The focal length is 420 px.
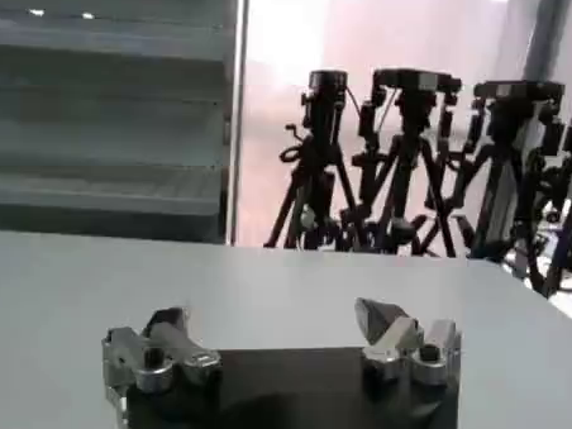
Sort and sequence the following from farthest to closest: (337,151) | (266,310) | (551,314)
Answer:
1. (337,151)
2. (551,314)
3. (266,310)

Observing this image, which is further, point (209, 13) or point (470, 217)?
point (470, 217)

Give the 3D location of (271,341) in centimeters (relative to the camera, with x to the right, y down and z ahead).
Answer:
(-1.3, 11.3, 37.3)

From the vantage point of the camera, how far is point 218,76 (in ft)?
4.244

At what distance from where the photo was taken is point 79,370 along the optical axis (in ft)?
1.013

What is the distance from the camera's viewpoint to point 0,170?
3.759 ft

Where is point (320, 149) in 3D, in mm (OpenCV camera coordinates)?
(92, -174, 1146)

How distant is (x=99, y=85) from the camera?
1272 mm

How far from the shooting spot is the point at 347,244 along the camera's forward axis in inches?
47.43

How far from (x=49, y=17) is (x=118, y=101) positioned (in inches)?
12.24

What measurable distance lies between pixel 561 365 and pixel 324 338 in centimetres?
21.2

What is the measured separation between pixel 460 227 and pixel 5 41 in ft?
4.403

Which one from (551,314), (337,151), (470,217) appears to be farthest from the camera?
(470,217)

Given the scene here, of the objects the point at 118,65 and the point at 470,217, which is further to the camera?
the point at 470,217

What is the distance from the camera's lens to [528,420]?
0.306 meters

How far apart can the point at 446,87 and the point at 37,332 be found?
3.818ft

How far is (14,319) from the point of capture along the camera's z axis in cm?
36.5

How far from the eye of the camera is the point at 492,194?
123.9cm

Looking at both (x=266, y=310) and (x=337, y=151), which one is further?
(x=337, y=151)

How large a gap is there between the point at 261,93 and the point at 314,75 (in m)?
0.315

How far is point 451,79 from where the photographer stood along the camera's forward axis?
3.941 ft

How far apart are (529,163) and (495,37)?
68.7 cm

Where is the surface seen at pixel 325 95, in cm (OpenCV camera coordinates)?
(10.0, -30.2, 108.1)
